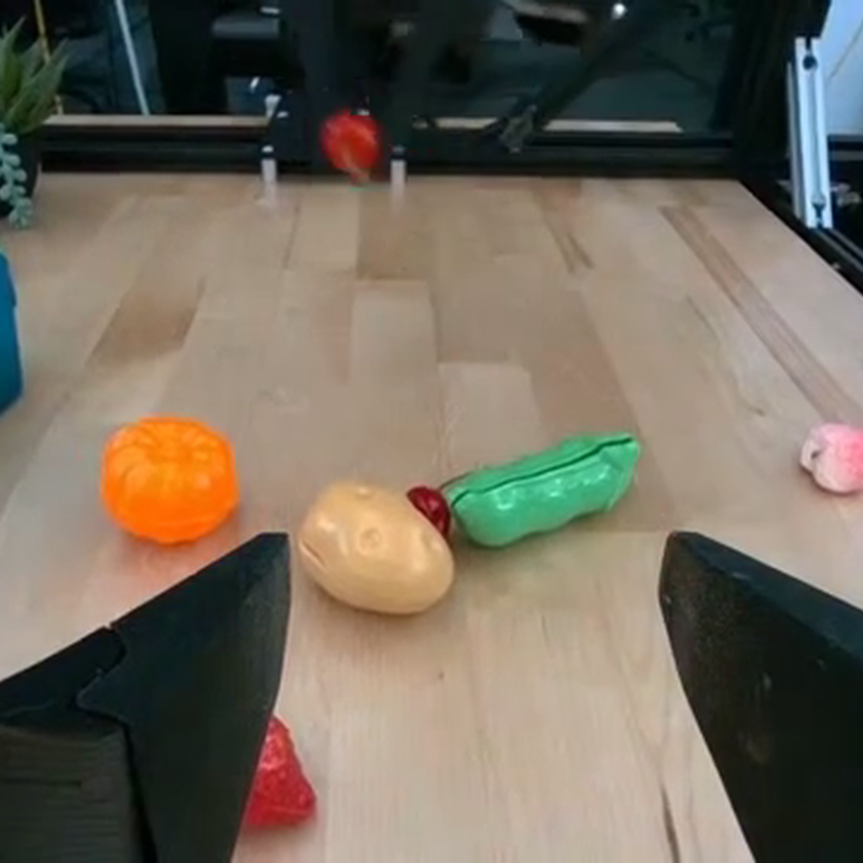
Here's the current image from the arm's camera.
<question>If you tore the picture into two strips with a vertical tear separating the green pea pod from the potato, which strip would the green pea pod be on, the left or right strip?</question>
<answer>right</answer>
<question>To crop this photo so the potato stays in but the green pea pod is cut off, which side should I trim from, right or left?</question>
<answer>right</answer>
